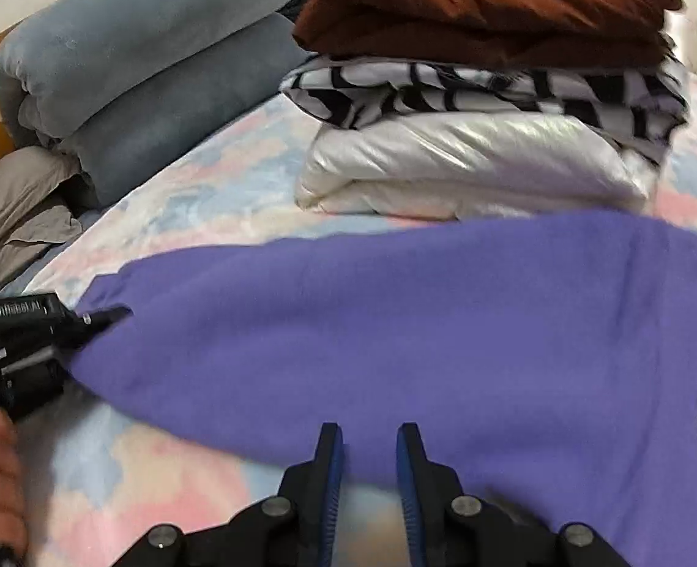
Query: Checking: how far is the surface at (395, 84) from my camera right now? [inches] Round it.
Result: Looks like 10 inches.
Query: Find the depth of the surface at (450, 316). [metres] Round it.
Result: It's roughly 0.16 metres from the lens.
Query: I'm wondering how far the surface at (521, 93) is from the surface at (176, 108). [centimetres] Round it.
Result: Roughly 54 centimetres in a straight line.
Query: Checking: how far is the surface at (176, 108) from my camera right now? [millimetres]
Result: About 530 millimetres.
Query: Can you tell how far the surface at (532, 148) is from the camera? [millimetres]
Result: Its depth is about 206 millimetres.
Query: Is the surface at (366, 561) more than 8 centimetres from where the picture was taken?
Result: Yes.
